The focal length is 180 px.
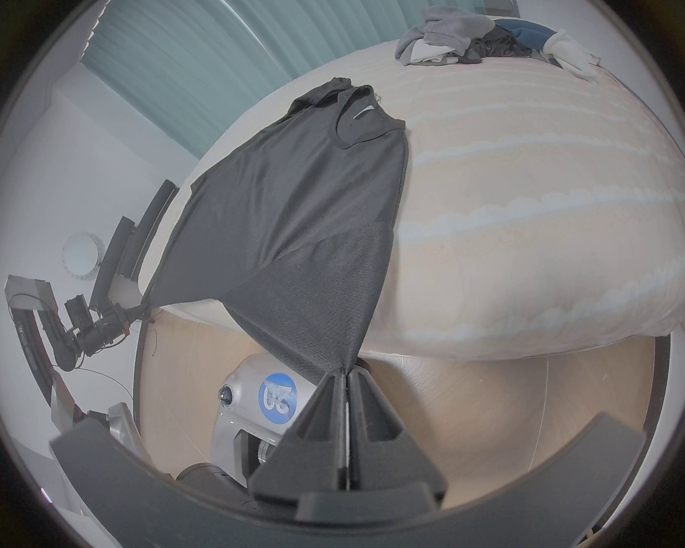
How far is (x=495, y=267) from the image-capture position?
91 millimetres

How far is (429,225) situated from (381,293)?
0.187 feet

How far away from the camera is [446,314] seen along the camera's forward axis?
104mm

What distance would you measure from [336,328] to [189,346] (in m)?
1.356

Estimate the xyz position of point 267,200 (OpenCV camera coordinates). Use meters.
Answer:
(-0.095, -0.093, 0.216)

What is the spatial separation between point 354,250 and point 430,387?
0.479 metres

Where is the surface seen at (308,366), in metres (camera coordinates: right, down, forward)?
(-0.022, 0.061, 0.112)

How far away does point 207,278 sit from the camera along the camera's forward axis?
21.1 centimetres

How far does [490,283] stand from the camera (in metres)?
0.091

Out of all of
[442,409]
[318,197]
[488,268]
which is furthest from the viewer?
[442,409]

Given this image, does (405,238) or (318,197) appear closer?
(405,238)

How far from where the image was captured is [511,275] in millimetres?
86

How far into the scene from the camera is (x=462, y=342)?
10.6cm

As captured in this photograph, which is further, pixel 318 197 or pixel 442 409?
pixel 442 409

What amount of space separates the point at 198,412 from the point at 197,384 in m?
0.171

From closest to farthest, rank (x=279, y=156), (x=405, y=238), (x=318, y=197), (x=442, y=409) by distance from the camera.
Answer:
(x=405, y=238)
(x=318, y=197)
(x=279, y=156)
(x=442, y=409)

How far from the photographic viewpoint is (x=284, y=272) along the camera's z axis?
0.145m

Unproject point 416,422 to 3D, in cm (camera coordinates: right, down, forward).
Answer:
(19.2, 38.1, 37.7)

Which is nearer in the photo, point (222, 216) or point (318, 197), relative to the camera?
point (318, 197)

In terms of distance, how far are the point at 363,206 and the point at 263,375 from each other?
356 mm

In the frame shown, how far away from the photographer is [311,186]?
7.32 inches

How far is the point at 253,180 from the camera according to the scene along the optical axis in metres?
0.261

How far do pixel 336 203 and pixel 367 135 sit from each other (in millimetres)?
103
